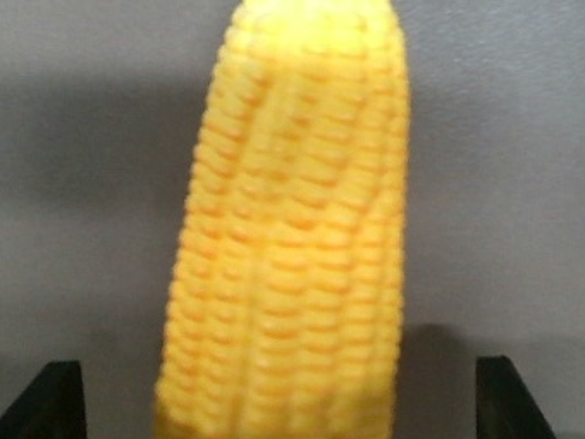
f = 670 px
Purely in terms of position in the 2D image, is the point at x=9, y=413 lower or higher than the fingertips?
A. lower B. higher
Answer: A. lower
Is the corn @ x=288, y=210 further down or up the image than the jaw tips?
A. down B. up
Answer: B. up
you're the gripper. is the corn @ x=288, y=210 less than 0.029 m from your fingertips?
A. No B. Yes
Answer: A. No
